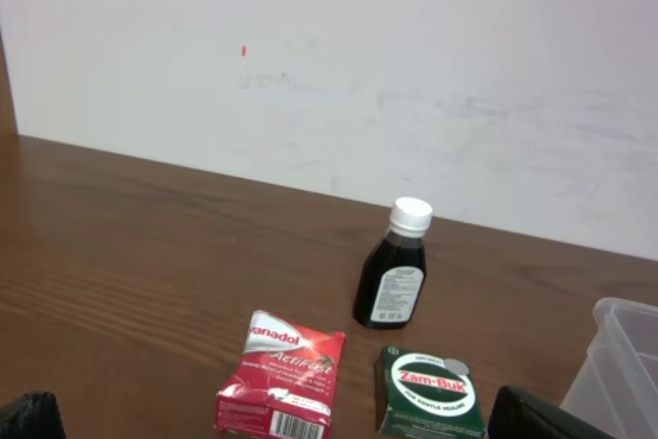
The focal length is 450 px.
Operator: In which direction and by how much should the end effector translate sideways to align with the green Zam-Buk box @ [427, 404]?
(A) left by 10cm
(B) right by 10cm
Robot: B
Operator: Compute the distance from the fingertips to the container @ [639, 392].
(A) 36cm
(B) 22cm
Robot: B
Operator: Where's the white cap @ [411, 211] relative to the claw, left or right?
(A) left
(B) right
Robot: B
Operator: How far am I from the red Panadol packet @ [276, 396], measured at the fingertips?
(A) 7cm
(B) 18cm
(C) 11cm
(D) 5cm
Robot: B
Operator: Would a 7cm advance of the TCP along its approach vector fall short of the green Zam-Buk box @ [427, 404]?
(A) No
(B) Yes
Robot: B
Operator: if the hand moves 18cm straight ahead, does it still fall short of the white cap @ [411, 211]
(A) No
(B) Yes
Robot: B
